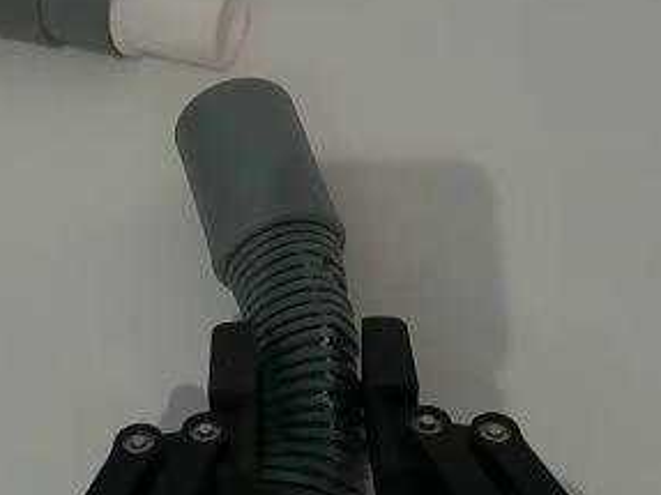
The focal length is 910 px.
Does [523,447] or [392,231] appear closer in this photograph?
[523,447]

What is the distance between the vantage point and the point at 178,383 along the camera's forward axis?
17.9cm

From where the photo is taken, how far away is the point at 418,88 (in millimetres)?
207

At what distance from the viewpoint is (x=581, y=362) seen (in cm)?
17.4

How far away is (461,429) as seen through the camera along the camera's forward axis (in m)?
0.151

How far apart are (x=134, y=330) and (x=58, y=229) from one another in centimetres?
3.2

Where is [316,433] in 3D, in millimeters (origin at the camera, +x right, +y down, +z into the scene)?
(-3, 33, 162)

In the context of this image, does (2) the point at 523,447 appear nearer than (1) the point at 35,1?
Yes

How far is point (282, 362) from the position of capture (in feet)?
0.545

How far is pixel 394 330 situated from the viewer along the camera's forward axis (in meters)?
0.169

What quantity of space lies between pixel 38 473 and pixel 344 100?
104 mm

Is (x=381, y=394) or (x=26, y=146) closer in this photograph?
(x=381, y=394)

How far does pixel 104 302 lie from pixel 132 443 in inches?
1.90

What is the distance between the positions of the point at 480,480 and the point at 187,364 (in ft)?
0.216

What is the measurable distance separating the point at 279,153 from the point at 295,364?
42 mm

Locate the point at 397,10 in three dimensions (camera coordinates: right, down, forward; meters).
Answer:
(0.016, -0.057, 0.217)

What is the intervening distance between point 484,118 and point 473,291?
4.2cm

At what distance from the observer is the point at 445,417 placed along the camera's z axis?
153mm

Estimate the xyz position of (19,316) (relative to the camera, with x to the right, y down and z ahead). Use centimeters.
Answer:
(-6.6, 1.5, 18.8)

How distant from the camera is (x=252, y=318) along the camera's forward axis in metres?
0.171

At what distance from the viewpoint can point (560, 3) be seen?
0.213m
